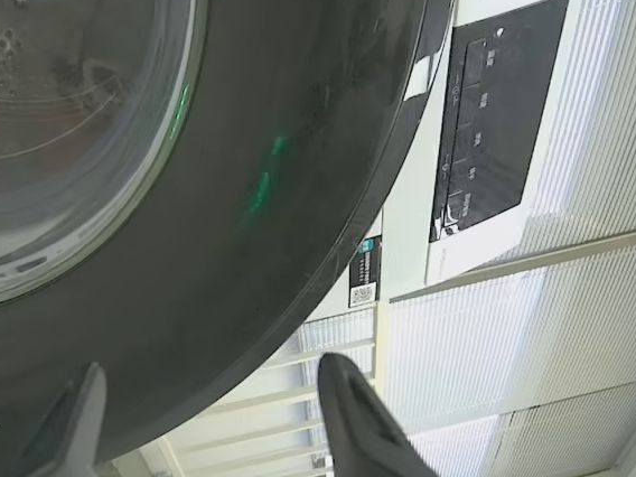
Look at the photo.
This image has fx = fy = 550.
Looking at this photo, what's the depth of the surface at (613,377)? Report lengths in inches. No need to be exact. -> Around 84 in.
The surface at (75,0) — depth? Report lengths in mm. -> Around 220 mm.
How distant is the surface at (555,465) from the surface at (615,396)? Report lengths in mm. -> Around 465 mm.
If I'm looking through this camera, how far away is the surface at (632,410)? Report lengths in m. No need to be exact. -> Around 2.33 m.
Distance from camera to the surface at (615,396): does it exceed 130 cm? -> Yes.
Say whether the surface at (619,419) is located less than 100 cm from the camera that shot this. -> No.
